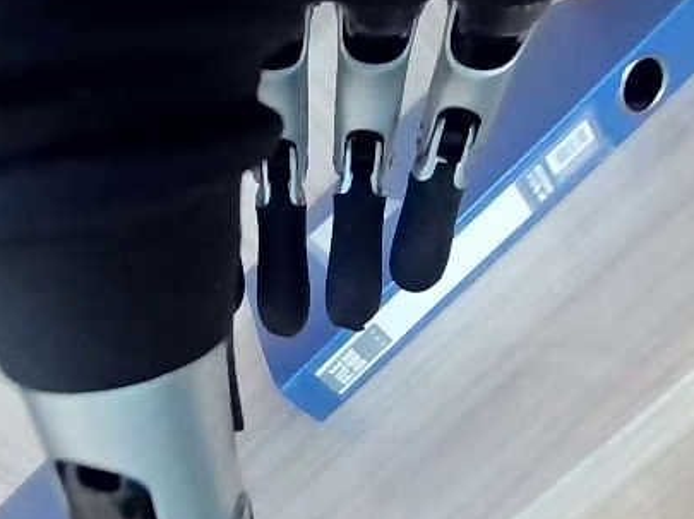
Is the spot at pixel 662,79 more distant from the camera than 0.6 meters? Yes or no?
no
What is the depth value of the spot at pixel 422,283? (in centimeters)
Approximately 14.2 centimeters.
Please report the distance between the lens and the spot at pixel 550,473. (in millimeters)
The depth is 174 millimeters.
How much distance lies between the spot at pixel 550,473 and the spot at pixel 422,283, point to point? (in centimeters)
My estimate is 8.4 centimeters.
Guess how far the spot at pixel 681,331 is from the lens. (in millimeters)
Roughly 178 millimeters.
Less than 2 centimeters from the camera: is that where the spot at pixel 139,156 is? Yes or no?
no
